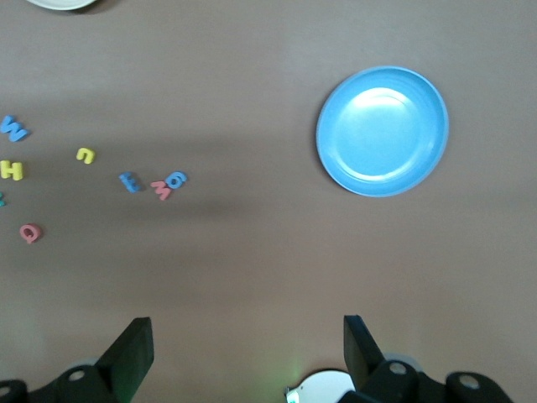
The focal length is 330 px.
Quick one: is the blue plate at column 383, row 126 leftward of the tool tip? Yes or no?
no
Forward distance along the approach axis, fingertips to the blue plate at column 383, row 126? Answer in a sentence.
The approach depth from the fingertips to the blue plate at column 383, row 126 is about 36.5 centimetres.
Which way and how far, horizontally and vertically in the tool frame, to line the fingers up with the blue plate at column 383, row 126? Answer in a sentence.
Aligning the claw with the blue plate at column 383, row 126 in the gripper's own frame takes 19.3 centimetres right and 13.9 centimetres up.
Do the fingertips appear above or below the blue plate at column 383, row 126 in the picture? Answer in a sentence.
In the picture, the fingertips are below the blue plate at column 383, row 126.
